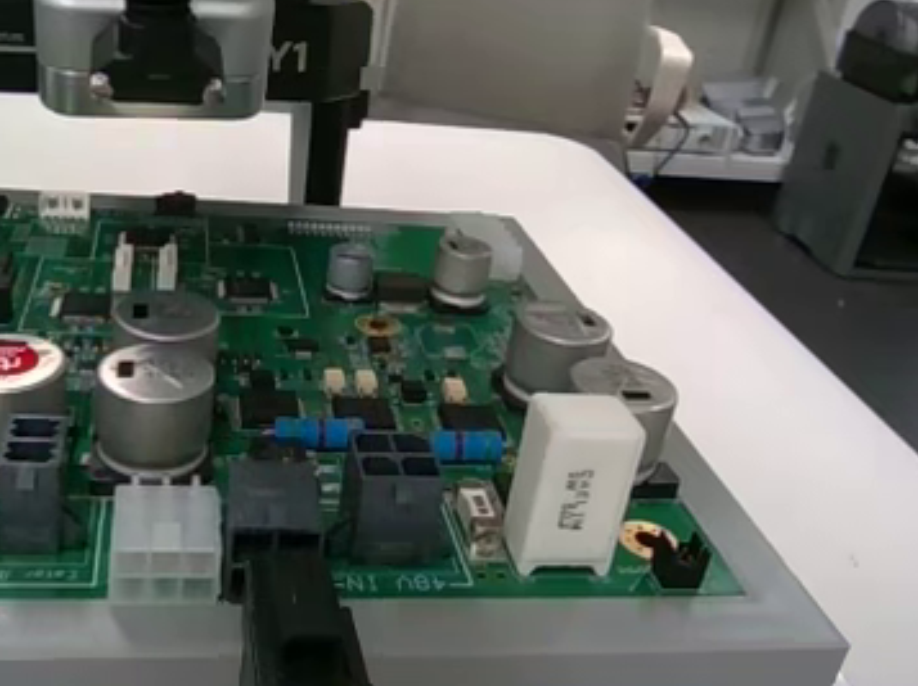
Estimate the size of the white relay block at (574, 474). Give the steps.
True size ≈ 2.4 cm
Endpoints: (556, 565), (591, 397)
Size in pixels = √((591 - 556)² + (565 - 397)²) = 172 px
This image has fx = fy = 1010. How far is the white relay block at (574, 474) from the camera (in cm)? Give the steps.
Distance = focal length · true size / size in pixels = 1010 · 2.4 / 172 = 14.1 cm
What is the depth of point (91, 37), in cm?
16.8
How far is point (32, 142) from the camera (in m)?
0.73
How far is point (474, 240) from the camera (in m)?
0.22
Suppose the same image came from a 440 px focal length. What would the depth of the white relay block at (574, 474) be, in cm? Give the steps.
Distance = focal length · true size / size in pixels = 440 · 2.4 / 172 = 6.1 cm
